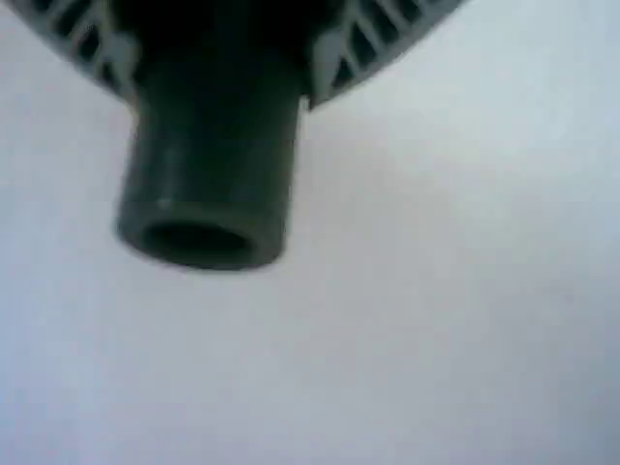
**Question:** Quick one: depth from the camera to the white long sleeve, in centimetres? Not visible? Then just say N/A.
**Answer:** N/A

